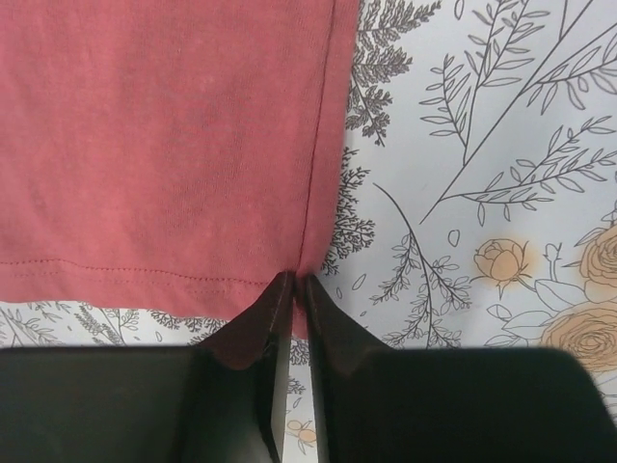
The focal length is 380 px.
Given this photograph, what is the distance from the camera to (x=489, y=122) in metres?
0.11

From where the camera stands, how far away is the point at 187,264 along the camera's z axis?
0.15 meters

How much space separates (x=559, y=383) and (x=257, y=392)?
48mm

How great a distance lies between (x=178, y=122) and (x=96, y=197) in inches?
1.83

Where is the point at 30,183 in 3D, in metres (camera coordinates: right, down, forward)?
(-0.102, -0.019, 0.140)

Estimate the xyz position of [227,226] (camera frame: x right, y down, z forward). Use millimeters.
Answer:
(-27, -3, 140)

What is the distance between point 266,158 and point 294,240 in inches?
1.24

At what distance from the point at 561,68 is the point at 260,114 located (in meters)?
0.09

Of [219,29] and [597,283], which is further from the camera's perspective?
[597,283]

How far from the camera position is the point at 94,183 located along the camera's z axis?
0.452 feet

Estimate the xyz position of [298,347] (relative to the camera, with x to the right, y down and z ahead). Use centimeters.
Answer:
(-0.1, 5.1, 17.1)

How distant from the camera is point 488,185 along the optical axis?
12.3cm

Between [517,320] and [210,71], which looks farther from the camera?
[517,320]

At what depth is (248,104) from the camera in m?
0.12

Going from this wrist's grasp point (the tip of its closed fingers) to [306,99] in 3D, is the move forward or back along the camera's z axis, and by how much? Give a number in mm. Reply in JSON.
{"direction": "back", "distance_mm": 35}

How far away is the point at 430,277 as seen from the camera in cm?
14.3

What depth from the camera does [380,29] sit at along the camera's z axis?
0.10 metres

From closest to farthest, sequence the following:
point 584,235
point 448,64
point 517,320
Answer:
1. point 448,64
2. point 584,235
3. point 517,320

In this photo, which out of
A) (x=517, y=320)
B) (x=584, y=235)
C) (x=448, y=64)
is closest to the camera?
(x=448, y=64)

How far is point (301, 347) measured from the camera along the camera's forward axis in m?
0.17

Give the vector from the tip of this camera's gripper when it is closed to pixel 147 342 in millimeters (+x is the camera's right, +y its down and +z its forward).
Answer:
(-73, 34, 32)

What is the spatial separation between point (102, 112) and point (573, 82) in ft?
0.47

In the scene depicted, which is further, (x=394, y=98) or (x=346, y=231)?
(x=346, y=231)

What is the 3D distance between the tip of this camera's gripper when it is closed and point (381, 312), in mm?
37

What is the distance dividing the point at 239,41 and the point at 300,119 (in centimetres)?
2.8

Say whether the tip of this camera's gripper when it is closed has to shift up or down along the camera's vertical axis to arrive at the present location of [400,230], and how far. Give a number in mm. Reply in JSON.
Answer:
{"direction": "up", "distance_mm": 20}

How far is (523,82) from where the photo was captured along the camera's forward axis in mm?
106
